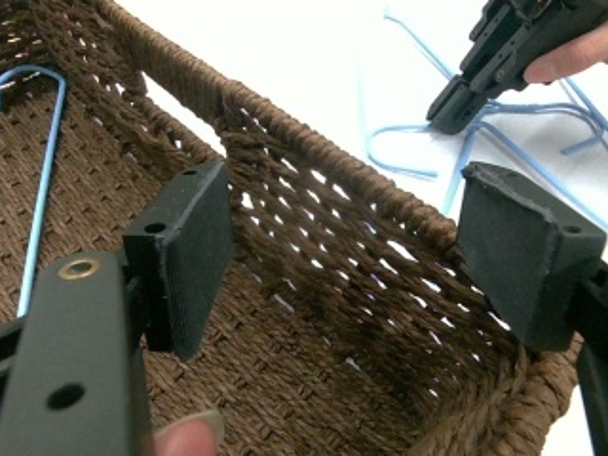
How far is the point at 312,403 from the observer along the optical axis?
0.649 feet

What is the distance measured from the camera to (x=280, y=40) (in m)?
0.392

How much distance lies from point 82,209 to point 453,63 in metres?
0.334

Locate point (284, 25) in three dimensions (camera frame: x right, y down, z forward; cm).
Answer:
(-1.9, -20.0, 40.7)

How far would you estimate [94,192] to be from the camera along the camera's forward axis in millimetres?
269

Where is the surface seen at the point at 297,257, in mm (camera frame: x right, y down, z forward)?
(-3, 13, 186)

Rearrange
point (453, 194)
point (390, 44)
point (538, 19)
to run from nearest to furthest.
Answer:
point (538, 19) → point (453, 194) → point (390, 44)

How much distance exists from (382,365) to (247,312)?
3.00 inches

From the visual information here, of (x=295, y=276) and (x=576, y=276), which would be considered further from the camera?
(x=295, y=276)

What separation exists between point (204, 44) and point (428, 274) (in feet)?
1.103

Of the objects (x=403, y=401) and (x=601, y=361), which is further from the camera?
(x=403, y=401)

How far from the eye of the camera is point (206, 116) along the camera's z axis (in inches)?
7.35

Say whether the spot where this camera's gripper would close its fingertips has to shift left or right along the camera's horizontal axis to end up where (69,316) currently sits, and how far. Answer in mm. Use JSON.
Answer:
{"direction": "left", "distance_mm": 44}

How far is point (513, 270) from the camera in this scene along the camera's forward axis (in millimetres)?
86

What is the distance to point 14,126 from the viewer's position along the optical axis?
0.305 metres

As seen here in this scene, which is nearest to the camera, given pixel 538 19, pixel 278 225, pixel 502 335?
pixel 502 335

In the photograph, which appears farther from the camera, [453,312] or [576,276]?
[453,312]

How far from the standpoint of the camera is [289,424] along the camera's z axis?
192 mm

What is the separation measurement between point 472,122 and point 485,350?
24.8cm

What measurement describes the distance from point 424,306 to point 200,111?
12.8 cm

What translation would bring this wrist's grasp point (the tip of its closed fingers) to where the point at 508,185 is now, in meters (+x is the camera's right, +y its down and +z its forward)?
(0.039, -0.005, -0.014)

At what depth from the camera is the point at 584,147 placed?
0.318 meters

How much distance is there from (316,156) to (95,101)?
242mm

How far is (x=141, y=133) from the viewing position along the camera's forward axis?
242 mm

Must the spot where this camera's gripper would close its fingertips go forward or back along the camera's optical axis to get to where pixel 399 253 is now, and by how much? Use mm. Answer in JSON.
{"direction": "forward", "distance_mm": 31}

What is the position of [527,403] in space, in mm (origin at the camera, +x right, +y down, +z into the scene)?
(49, 39, 89)

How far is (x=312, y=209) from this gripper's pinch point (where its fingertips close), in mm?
57
